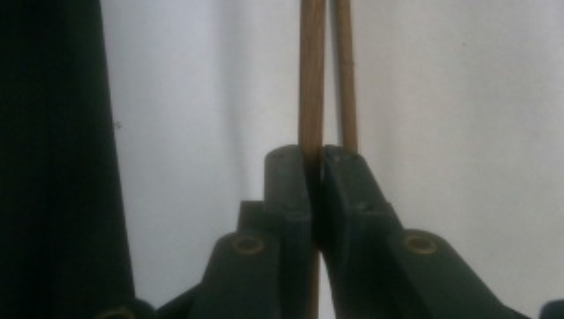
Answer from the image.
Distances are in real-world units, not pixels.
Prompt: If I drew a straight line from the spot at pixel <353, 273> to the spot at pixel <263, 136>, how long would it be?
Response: roughly 11.1 centimeters

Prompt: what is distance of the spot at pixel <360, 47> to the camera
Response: roughly 18.5 centimeters

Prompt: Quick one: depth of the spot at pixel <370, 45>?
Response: roughly 18.5 centimeters

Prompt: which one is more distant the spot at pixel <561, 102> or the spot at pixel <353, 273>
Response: the spot at pixel <561, 102>

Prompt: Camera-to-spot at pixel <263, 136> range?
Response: roughly 17.8 centimeters

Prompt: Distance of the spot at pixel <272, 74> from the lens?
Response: roughly 18.1 centimeters

